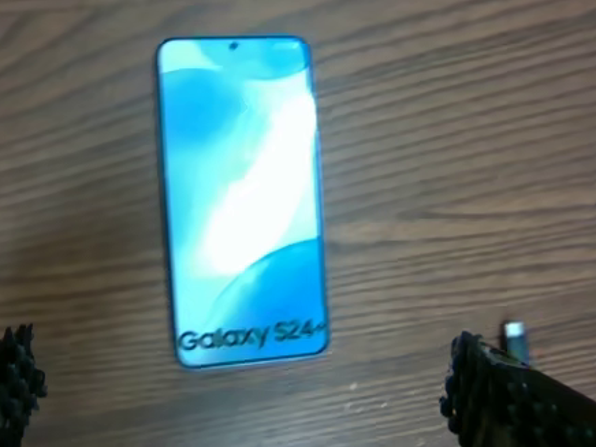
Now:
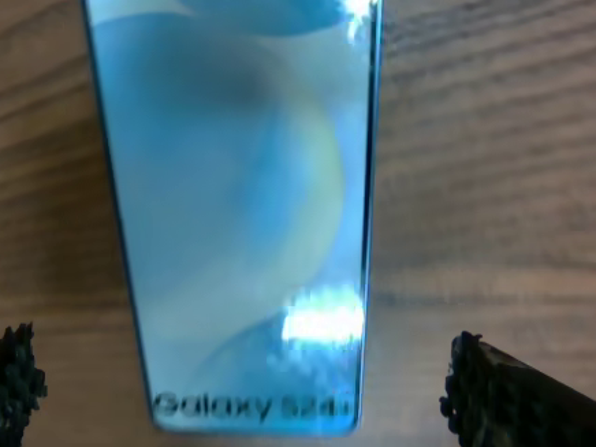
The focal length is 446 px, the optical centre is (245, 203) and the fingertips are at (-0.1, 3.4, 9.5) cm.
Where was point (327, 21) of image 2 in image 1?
[286, 73]
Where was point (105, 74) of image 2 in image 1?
[167, 101]
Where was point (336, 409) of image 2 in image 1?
[313, 327]
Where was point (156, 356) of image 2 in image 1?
[183, 297]
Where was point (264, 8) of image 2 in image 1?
[254, 67]
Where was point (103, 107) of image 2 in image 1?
[162, 121]
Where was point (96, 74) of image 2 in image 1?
[160, 102]
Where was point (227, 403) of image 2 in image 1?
[235, 335]
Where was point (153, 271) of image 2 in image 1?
[186, 233]
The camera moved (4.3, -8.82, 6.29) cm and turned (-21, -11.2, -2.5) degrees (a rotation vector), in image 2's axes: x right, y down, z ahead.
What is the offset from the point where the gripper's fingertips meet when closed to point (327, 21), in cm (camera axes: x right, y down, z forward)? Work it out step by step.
Match in image 1: (286, 73)
Lens distortion: small
Without the rotation = (286, 73) rotated by (21, 11.2, 2.5) degrees = (408, -144)
Shift in y = -144 - 21 = -165 px
Pixels from centre = -144 - 203 = -347 px
Depth = (focal length × move down - pixels from centre × move ahead) / shift = (446 × (-8.82) - (-347) × 6.29) / (-165) = (-3933.72 - (-2182.63)) / (-165) = -1751.09 / (-165) = 10.6 cm
Right of the camera = (x - centre x) × depth / focal length = (327 - 245) × 10.6 / 446 = 1.9 cm
Down from the camera = (y - centre y) × depth / focal length = (21 - 203) × 10.6 / 446 = -4.3 cm
Offset = (right, down, depth) - fingertips = (1.9, -4.3, 10.6) - (-0.1, 3.4, 9.5) = (2.0, -7.7, 1.1) cm
Would the fingertips close on that exact spot? no
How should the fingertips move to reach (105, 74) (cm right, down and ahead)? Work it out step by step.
Match in image 1: (167, 101)
Lens distortion: small
Without the rotation = (167, 101) rotated by (21, 11.2, 2.5) degrees = (259, -96)
Shift in y = -96 - 74 = -170 px
Pixels from centre = -96 - 203 = -299 px
Depth = (focal length × move down - pixels from centre × move ahead) / shift = (446 × (-8.82) - (-299) × 6.29) / (-170) = (-3933.72 - (-1880.71)) / (-170) = -2053.01 / (-170) = 12.1 cm
Right of the camera = (x - centre x) × depth / focal length = (105 - 245) × 12.1 / 446 = -3.8 cm
Down from the camera = (y - centre y) × depth / focal length = (74 - 203) × 12.1 / 446 = -3.5 cm
Offset = (right, down, depth) - fingertips = (-3.8, -3.5, 12.1) - (-0.1, 3.4, 9.5) = (-3.7, -6.9, 2.6) cm
Would the fingertips close on that exact spot? no
